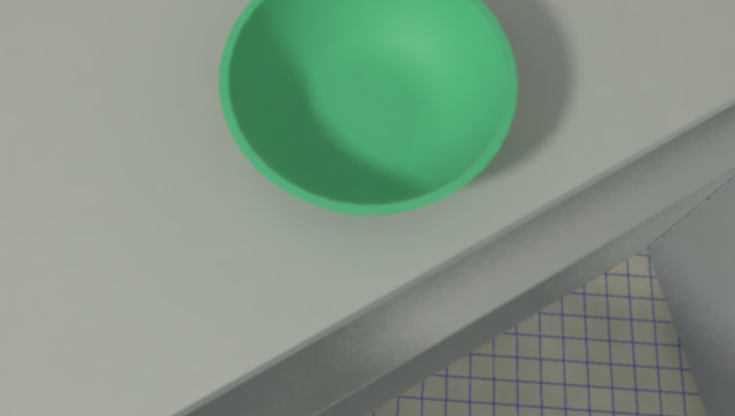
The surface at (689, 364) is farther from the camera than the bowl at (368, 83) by 39.0 centimetres.
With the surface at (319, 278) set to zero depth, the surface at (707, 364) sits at 38.2 centimetres.
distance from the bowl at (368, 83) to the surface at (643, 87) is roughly 9.9 centimetres
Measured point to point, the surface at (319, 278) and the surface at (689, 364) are 51.2 centimetres apart.
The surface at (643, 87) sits 28.2 centimetres from the camera.
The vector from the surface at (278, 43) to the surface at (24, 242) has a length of 10.7 centimetres.
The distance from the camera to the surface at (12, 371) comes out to 23.7 centimetres.
